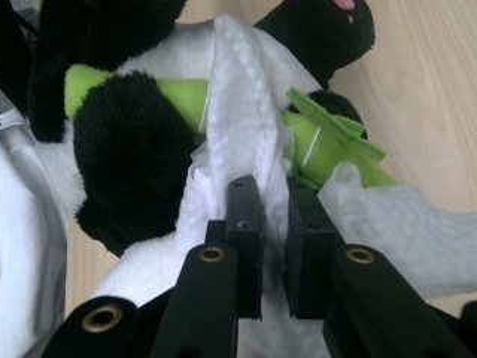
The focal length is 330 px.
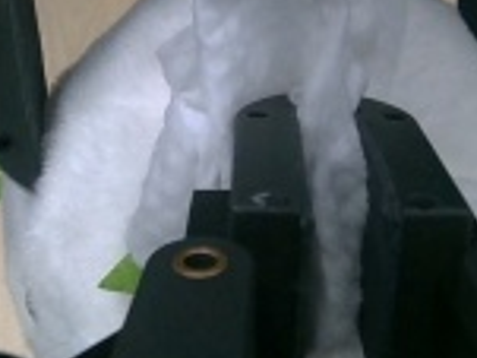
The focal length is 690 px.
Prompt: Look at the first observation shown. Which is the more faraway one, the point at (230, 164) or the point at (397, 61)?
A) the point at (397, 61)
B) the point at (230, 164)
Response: A)

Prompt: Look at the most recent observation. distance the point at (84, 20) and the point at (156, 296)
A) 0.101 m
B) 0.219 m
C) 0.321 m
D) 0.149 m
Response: C)

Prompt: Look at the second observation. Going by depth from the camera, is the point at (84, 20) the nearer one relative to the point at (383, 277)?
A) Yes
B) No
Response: B)

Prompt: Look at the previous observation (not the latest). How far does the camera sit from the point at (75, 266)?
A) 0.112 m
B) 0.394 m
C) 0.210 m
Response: C)

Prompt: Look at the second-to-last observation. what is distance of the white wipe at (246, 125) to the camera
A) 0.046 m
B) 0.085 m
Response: B)

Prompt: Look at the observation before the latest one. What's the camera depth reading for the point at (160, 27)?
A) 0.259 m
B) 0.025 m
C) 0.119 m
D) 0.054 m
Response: C)

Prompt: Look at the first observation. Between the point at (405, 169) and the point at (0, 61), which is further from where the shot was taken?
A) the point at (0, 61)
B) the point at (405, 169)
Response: A)

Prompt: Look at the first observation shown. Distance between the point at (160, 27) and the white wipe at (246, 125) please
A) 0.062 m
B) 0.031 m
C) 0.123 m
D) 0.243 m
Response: A)

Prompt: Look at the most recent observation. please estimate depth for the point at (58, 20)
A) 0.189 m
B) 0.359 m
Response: B)

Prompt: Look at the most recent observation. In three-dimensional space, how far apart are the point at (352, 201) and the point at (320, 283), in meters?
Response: 0.011 m

